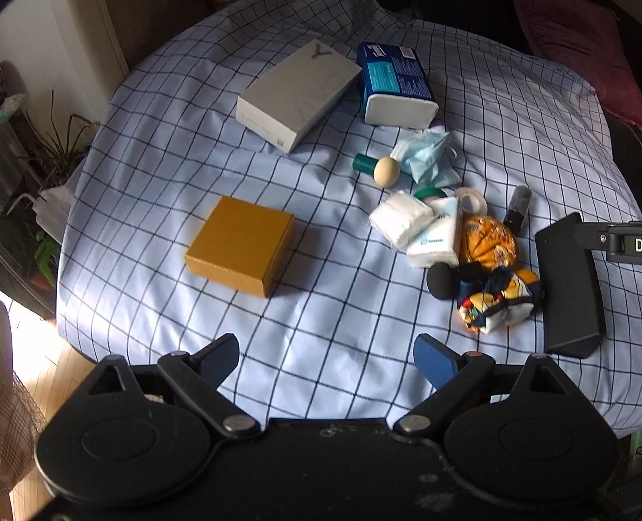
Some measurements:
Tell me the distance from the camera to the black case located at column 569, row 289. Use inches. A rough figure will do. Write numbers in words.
nine inches
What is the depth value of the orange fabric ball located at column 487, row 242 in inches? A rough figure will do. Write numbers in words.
eleven inches
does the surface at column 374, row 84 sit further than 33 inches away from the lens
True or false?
false
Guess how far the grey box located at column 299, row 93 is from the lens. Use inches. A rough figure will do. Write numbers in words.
thirteen inches
